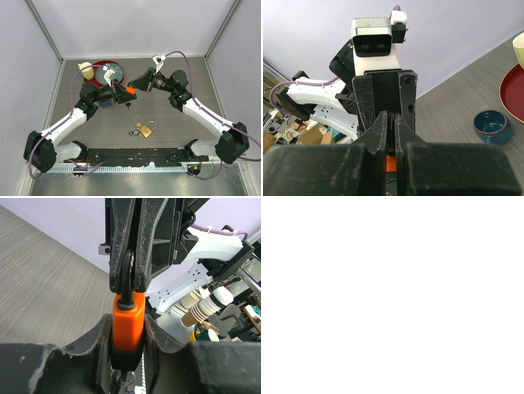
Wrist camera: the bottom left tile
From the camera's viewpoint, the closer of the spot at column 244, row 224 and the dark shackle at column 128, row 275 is the dark shackle at column 128, row 275.
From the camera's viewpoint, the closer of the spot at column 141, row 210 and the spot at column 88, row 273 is the spot at column 141, row 210.
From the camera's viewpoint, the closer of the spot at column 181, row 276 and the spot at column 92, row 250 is the spot at column 181, row 276.
